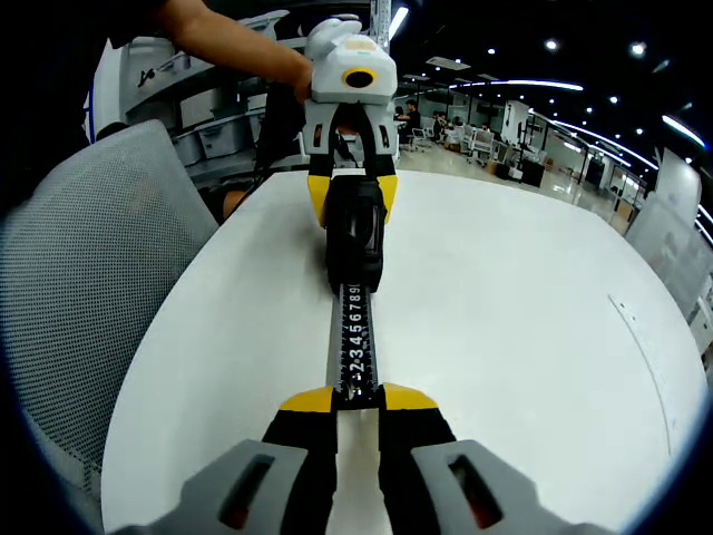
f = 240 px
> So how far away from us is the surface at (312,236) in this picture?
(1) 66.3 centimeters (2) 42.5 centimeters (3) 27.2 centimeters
3
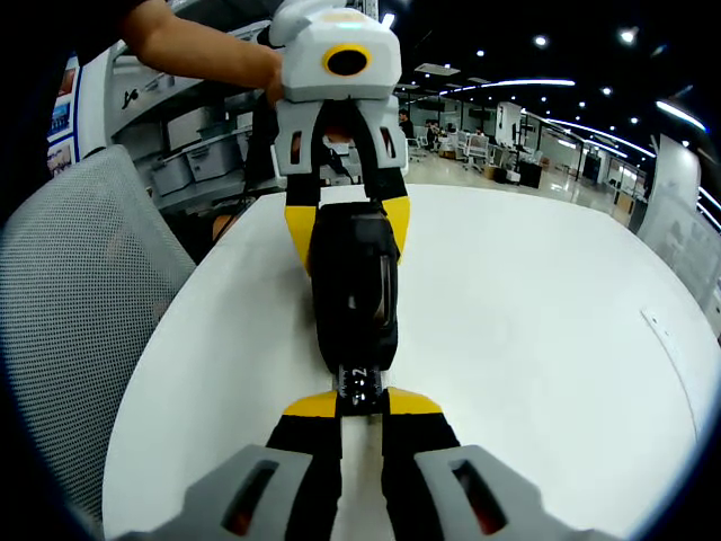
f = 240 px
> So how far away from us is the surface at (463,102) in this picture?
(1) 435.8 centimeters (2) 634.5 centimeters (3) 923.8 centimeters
1
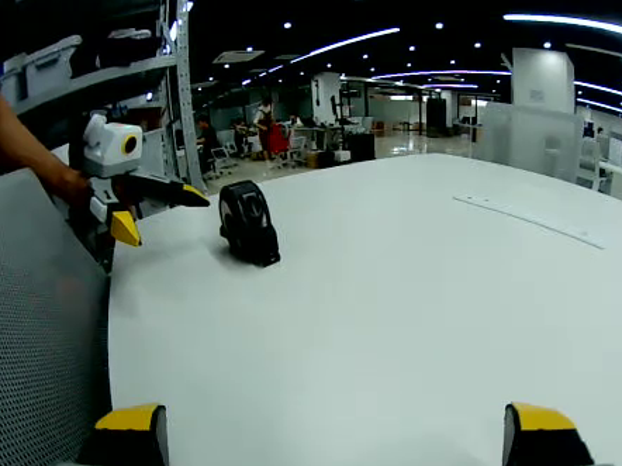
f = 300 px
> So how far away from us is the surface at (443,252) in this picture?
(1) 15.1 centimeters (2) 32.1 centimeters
2
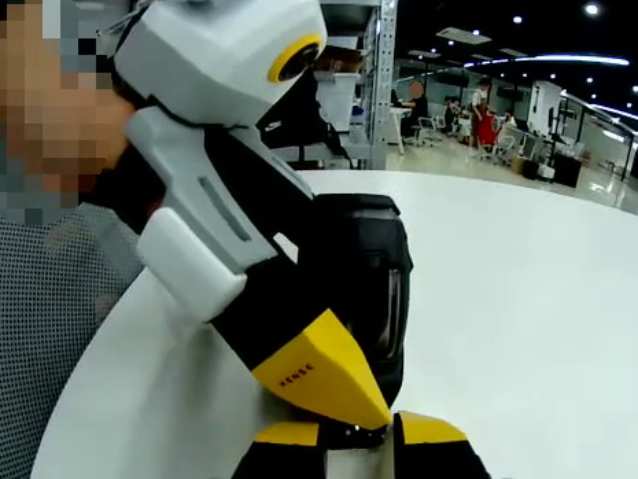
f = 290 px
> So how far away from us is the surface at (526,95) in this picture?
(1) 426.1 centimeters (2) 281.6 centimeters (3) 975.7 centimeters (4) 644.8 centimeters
1
